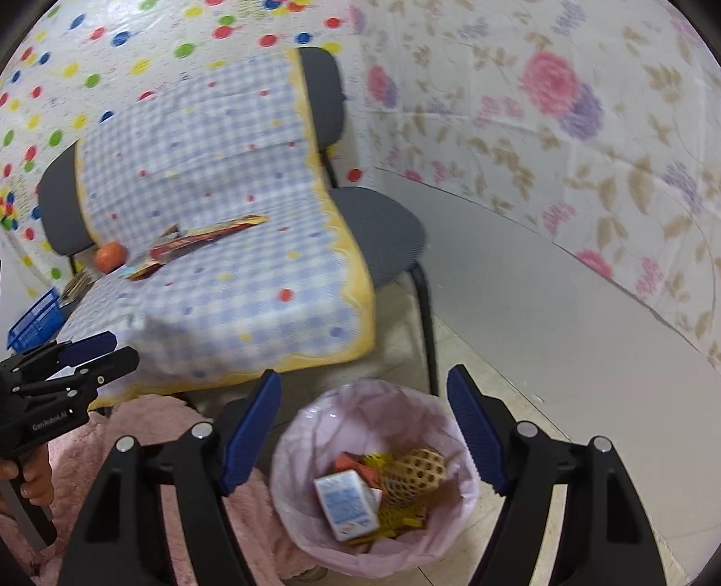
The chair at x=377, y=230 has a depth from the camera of 36.2 centimeters.
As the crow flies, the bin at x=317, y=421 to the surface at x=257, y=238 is 28.7 centimeters.
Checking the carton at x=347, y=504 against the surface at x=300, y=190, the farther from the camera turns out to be the surface at x=300, y=190.
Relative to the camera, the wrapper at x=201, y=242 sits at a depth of 43.9 centimeters.
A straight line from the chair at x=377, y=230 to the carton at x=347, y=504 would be 38.6 centimeters long.
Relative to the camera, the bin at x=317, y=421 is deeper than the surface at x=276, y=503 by 11.1 centimeters.
